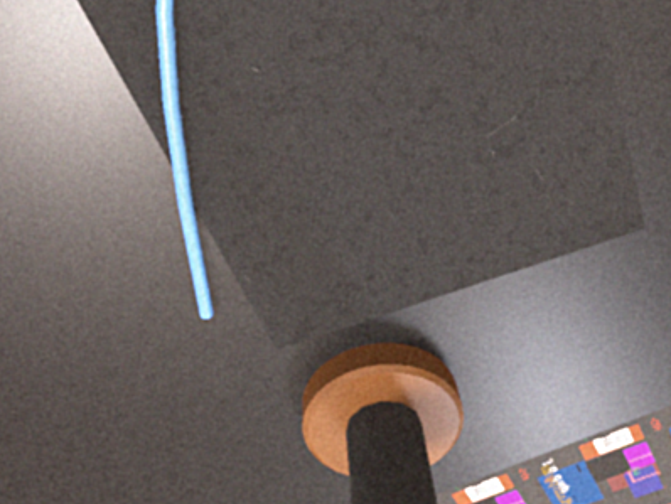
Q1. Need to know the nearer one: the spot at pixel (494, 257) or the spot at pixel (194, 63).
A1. the spot at pixel (194, 63)

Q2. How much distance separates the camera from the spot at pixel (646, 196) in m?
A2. 0.397 meters

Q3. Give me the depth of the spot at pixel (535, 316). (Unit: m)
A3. 0.436 meters

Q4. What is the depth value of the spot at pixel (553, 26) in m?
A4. 0.345 meters

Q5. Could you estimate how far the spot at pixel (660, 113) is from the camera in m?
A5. 0.372 meters

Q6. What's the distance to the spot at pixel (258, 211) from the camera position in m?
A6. 0.389 meters

